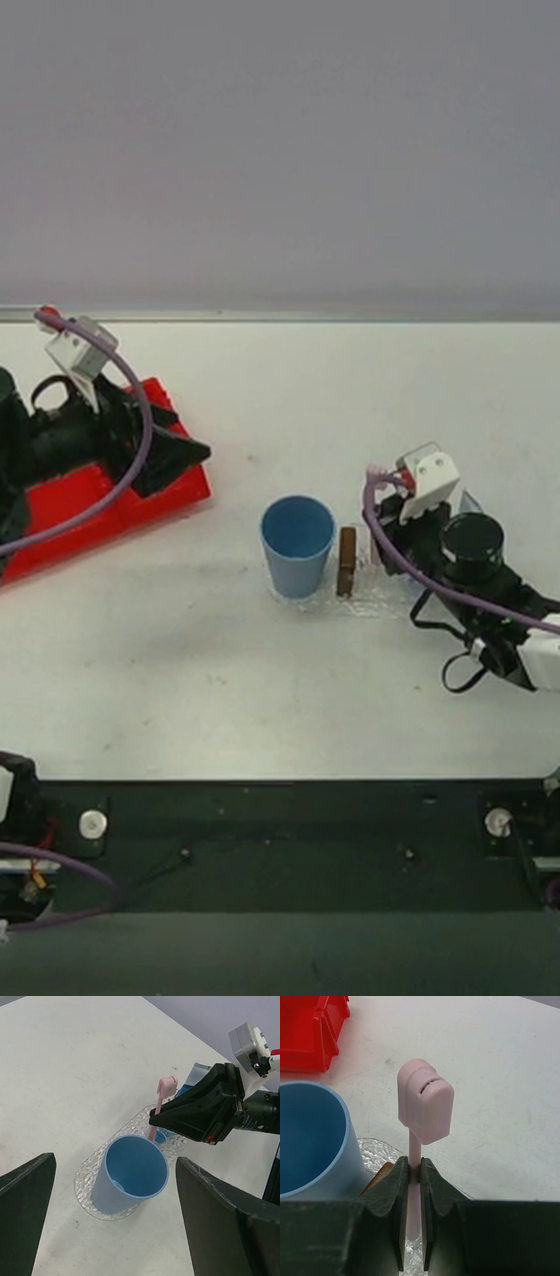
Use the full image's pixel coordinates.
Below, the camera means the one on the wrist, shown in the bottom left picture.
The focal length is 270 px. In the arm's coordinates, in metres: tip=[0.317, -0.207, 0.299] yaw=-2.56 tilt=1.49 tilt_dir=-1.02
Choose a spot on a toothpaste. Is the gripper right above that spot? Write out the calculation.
Toothpaste: pixel (183, 1091)
Going straight down, the gripper lands at: (57, 1250)
Error right in the image ≈ 0.141 m
Error up in the image ≈ 0.207 m
Image right, in the arm's axes = (cos(yaw), sin(yaw)) = (cos(-2.56), sin(-2.56)) = (-0.836, -0.549)
Image up, in the arm's axes = (-sin(yaw), cos(yaw)) = (0.549, -0.836)
Move = error right × image right + error up × image up = 0.141 × (-0.836, -0.549) + 0.207 × (0.549, -0.836) = (-0.004, -0.250) m
Goal = tip + move = (0.317, -0.207) + (-0.004, -0.250) = (0.313, -0.457) m
Length of the move = √((-0.004)² + (-0.250)²) = 0.250 m
Lined up (within 0.02 m)? 0.250 ≥ 0.02, so no
